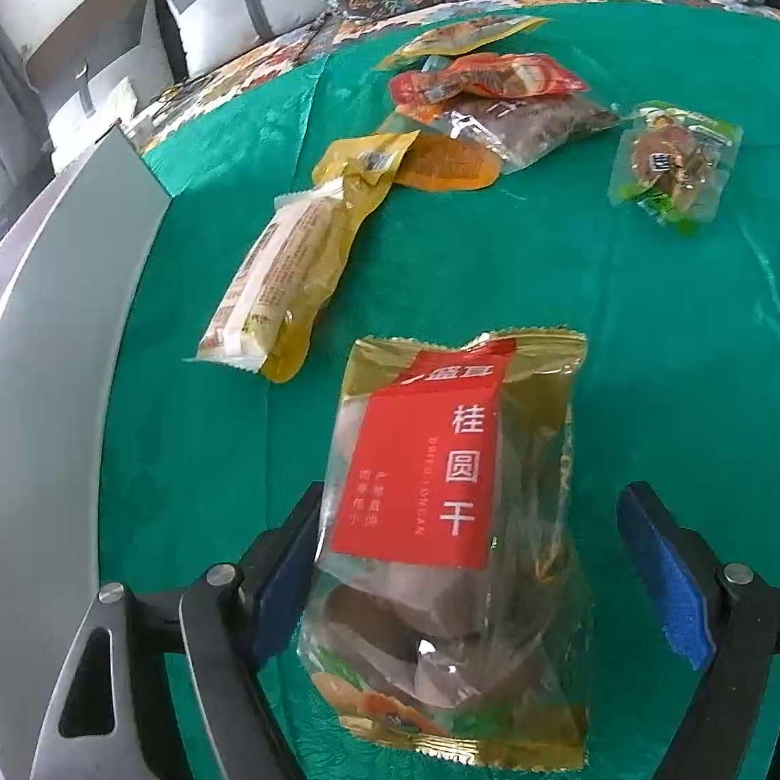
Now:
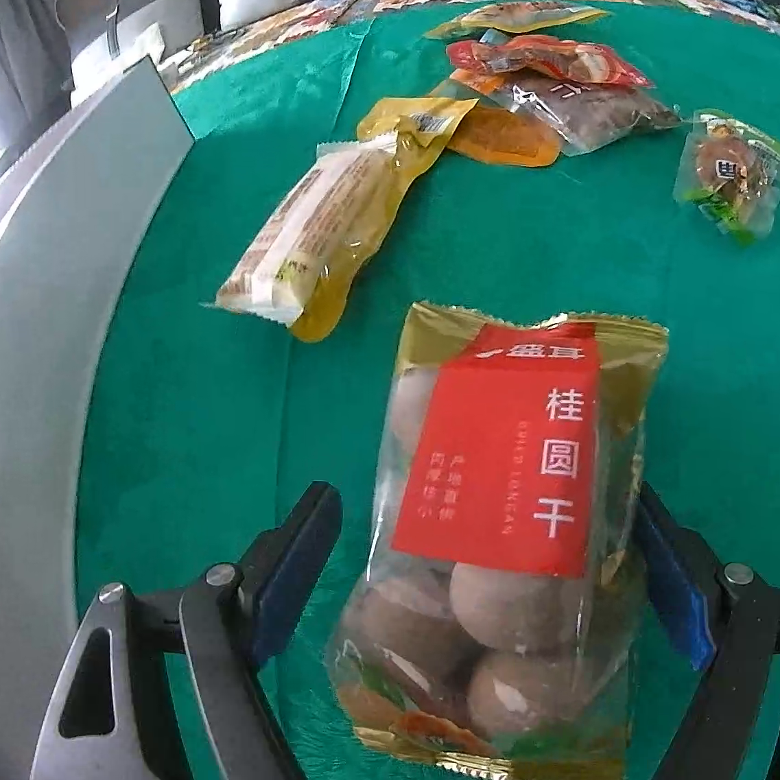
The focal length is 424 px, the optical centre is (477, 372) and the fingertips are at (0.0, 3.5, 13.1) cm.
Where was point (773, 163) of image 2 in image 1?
[716, 146]
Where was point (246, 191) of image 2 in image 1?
[221, 243]
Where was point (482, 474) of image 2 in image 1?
[399, 485]
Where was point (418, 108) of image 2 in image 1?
[366, 146]
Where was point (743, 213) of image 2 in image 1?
[683, 202]
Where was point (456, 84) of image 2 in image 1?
[401, 116]
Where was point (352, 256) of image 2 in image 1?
[310, 301]
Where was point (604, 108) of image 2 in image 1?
[539, 120]
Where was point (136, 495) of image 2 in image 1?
[149, 531]
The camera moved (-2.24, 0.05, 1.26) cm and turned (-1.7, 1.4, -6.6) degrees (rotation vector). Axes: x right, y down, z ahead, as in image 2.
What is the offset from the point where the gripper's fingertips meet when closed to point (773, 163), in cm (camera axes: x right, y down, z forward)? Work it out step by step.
In image 1: (716, 146)
Lens distortion: too large to triangulate
Depth by eye ≈ 17.7 cm
Right of the camera ≈ 17.1 cm
Down from the camera ≈ -12.1 cm
From the fingertips = (right, down, depth) − fingertips = (17.1, -12.1, 17.7) − (0.0, 3.5, 13.1) = (17.1, -15.6, 4.6) cm
If I closed now, would that point be between the fingertips? no
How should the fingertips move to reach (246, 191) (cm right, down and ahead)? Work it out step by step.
In image 1: (221, 243)
Lens distortion: too large to triangulate
Depth by eye ≈ 21.4 cm
Right of the camera ≈ -14.1 cm
Down from the camera ≈ -11.1 cm
From the fingertips = (right, down, depth) − fingertips = (-14.1, -11.1, 21.4) − (0.0, 3.5, 13.1) = (-14.1, -14.6, 8.3) cm
If I closed now, would that point be between the fingertips? no
